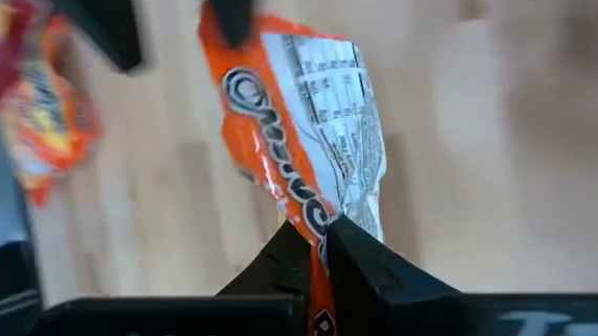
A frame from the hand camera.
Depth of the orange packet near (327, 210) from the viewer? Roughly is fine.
93 mm from the camera.

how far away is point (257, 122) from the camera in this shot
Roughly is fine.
85 mm or so.

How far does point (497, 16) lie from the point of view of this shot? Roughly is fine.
I'd estimate 151 mm.

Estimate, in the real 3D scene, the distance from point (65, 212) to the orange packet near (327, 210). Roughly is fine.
About 343 mm, straight-line.

